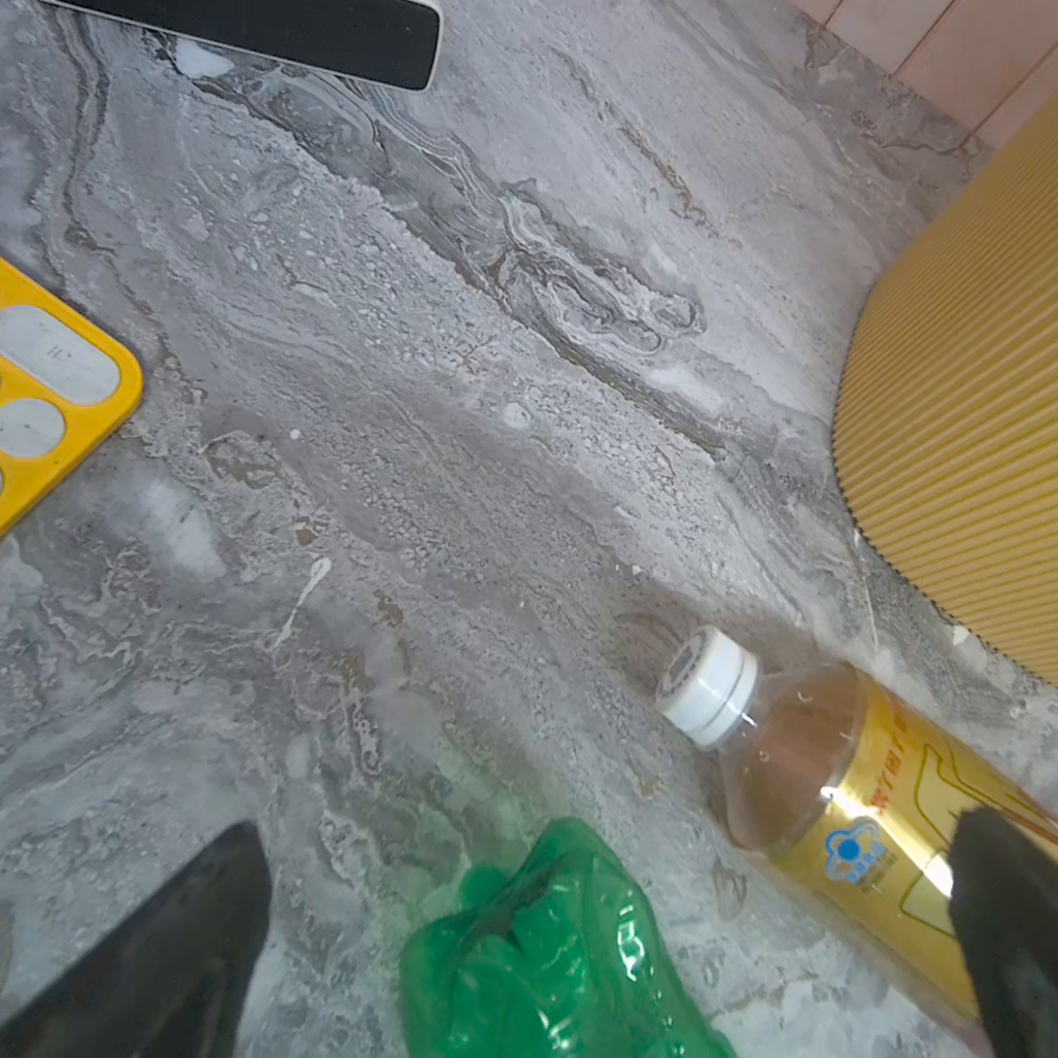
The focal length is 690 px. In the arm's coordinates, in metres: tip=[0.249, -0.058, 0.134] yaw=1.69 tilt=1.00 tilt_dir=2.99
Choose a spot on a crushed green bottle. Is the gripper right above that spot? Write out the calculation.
Crushed green bottle: at (543, 974)
Spot straight below the gripper: (433, 856)
Offset right in the image ≈ 0.017 m
Offset up in the image ≈ -0.022 m
Image right, in the arm's axes = (cos(yaw), sin(yaw)) = (cos(1.69), sin(1.69)) = (-0.119, 0.993)
Image up, in the arm's axes = (-sin(yaw), cos(yaw)) = (-0.993, -0.119)
Move = offset right × image right + offset up × image up = 0.017 × (-0.119, 0.993) + (-0.022) × (-0.993, -0.119) = (0.020, 0.019) m
Target = tip + move = (0.249, -0.058) + (0.020, 0.019) = (0.269, -0.039) m
Length of the move = √(0.020² + 0.019²) = 0.028 m
Lined up (within 0.02 m)? 0.028 ≥ 0.02, so no
